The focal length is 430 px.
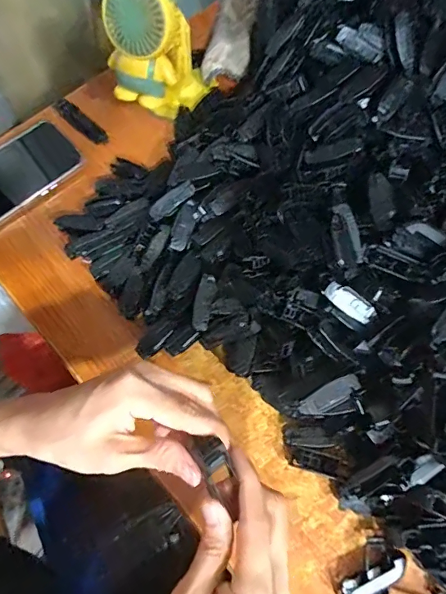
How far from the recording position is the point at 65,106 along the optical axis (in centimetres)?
47.6

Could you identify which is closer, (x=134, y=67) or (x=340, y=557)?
(x=340, y=557)

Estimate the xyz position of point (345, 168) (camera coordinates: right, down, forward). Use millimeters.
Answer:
(104, -109, 360)

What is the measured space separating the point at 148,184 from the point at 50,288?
0.142 meters

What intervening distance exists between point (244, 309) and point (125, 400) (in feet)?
0.445

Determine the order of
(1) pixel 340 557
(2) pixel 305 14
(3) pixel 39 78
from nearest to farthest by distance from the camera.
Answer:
1. (1) pixel 340 557
2. (2) pixel 305 14
3. (3) pixel 39 78

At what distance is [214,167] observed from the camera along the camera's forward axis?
396 millimetres

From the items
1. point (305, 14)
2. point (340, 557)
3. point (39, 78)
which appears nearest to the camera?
point (340, 557)

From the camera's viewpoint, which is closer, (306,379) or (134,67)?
(306,379)

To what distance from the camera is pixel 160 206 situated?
40.5 centimetres

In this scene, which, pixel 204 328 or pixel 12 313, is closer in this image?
pixel 204 328

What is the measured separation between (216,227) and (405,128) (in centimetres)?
19.0

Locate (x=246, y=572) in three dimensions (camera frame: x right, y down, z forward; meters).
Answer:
(0.012, 0.140, 0.227)

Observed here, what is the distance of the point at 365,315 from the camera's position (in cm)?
33.7

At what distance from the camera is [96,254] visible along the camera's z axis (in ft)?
1.370

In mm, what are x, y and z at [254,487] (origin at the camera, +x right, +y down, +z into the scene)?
(18, 106, 249)

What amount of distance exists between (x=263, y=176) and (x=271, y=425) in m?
0.215

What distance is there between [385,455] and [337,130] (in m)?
0.266

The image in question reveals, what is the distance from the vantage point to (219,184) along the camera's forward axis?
0.389 m

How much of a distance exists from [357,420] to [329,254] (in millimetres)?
129

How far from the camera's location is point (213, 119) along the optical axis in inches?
17.22

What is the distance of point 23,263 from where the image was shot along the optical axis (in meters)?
0.443

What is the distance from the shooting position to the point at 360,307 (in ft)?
1.109
